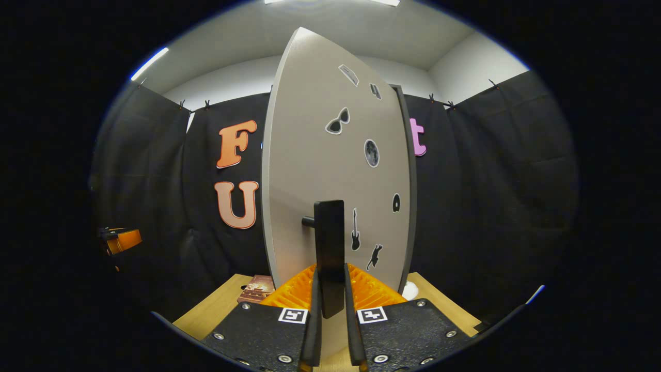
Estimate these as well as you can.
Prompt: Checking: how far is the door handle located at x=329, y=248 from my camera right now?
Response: Close to 12.3 cm.

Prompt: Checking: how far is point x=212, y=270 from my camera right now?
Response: Close to 83.2 cm.

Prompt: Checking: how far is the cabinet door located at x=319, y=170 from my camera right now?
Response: Close to 16.9 cm.

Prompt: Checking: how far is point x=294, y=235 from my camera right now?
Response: Close to 14.0 cm.

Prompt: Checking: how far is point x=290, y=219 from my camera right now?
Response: Close to 14.0 cm.

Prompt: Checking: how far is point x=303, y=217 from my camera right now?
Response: Close to 14.9 cm.

